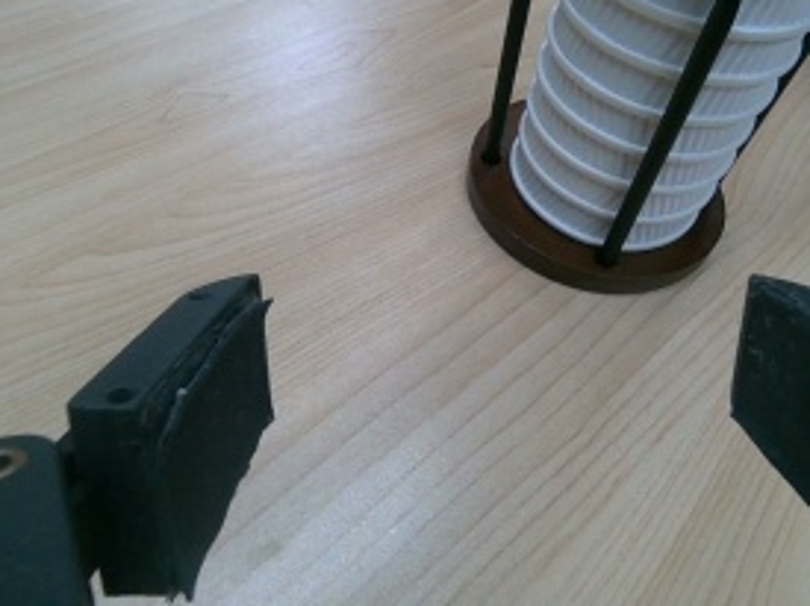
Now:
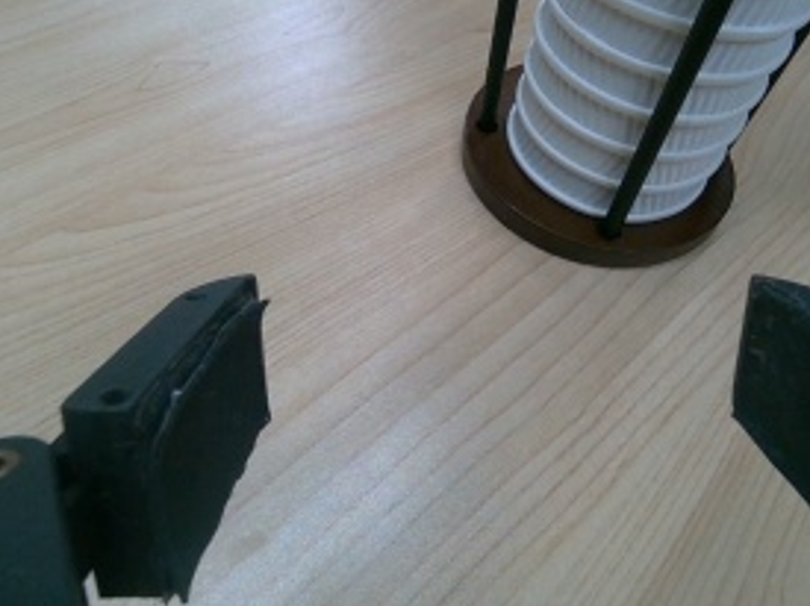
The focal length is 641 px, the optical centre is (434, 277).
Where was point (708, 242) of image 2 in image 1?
[700, 270]
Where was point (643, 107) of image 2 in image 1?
[638, 145]
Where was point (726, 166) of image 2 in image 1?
[716, 198]
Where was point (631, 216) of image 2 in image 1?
[627, 245]
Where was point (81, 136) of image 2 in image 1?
[108, 164]
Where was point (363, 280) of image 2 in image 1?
[373, 303]
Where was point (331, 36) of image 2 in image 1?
[343, 71]
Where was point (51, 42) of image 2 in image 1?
[80, 74]
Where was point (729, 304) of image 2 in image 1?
[720, 328]
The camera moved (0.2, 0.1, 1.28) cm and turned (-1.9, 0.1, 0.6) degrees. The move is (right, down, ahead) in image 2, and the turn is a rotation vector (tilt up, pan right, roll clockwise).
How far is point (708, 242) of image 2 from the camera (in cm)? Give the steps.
In image 1: (700, 270)
Lens distortion: small
With the camera's turn undone = (700, 270) rotated by (1.9, -0.1, -0.6) degrees = (699, 246)
Parallax in x = 699 - 708 = -9 px, too small to triangulate
Depth ≈ 24.2 cm
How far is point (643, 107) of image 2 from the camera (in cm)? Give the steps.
In image 1: (638, 145)
Lens distortion: small
With the camera's turn undone = (638, 145) rotated by (1.9, -0.1, -0.6) degrees = (637, 121)
Parallax in y = 121 - 107 = 14 px
Pixels from centre = 121 - 277 = -156 px
Depth = (focal length · move down - pixels from centre · move ahead) / parallax = (641 · 0.1 - (-156) · 1.28) / 14 = (64.1 - (-199.68)) / 14 = 263.78 / 14 = 18.8 cm
